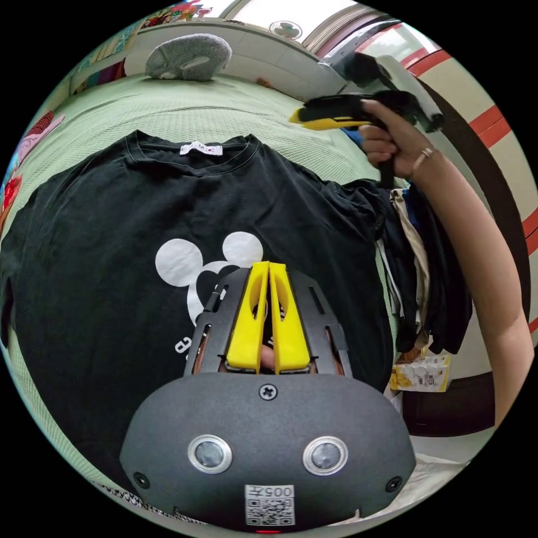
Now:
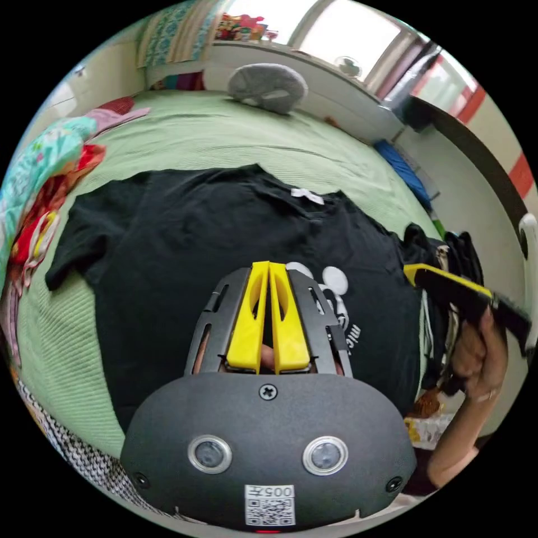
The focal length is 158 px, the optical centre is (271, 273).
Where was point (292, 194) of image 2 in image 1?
[180, 153]
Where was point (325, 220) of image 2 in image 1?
[226, 174]
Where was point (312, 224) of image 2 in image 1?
[204, 182]
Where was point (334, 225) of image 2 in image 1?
[242, 176]
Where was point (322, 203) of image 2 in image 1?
[221, 152]
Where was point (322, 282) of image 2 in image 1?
[222, 256]
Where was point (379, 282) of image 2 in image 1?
[316, 240]
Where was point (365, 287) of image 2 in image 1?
[295, 250]
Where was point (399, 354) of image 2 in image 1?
[359, 326]
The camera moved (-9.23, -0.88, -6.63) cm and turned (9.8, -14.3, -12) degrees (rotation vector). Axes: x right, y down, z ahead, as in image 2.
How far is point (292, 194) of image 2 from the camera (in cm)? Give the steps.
Match in image 1: (180, 153)
Lens distortion: too large to triangulate
Depth by eye: about 28.9 cm
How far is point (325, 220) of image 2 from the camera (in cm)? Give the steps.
Match in image 1: (226, 174)
Lens distortion: too large to triangulate
Depth by eye: about 29.7 cm
